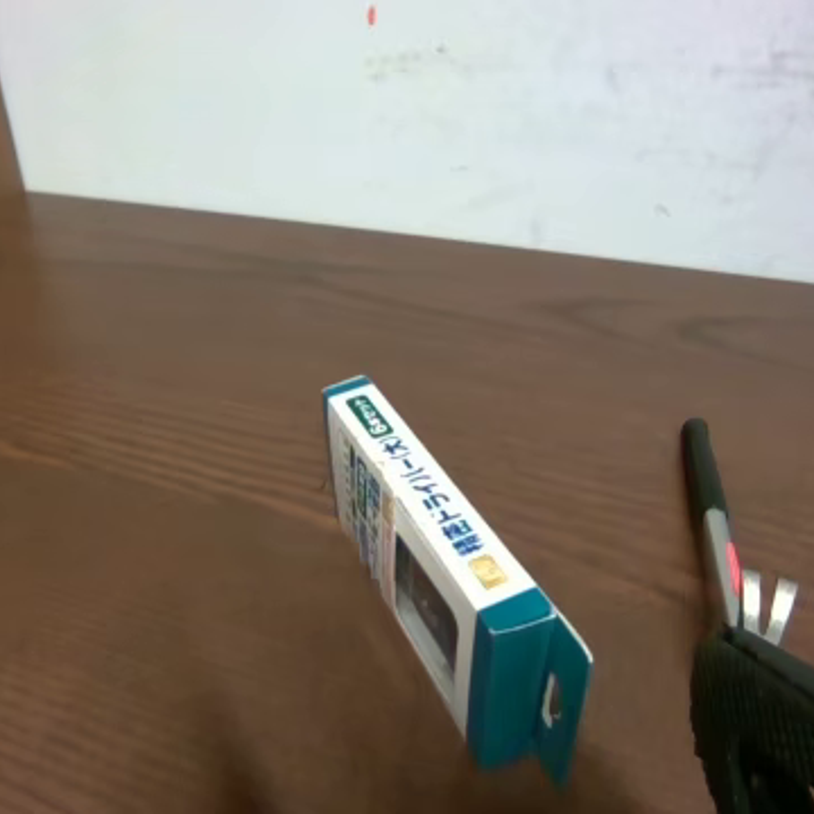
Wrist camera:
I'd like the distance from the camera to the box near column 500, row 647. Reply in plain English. The box near column 500, row 647 has a depth from the camera of 20.7 cm.
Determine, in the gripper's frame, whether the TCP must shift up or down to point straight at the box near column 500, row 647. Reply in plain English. To aim directly at the box near column 500, row 647, the end effector must shift, in its own frame, down.
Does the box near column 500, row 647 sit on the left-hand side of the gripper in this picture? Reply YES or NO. NO
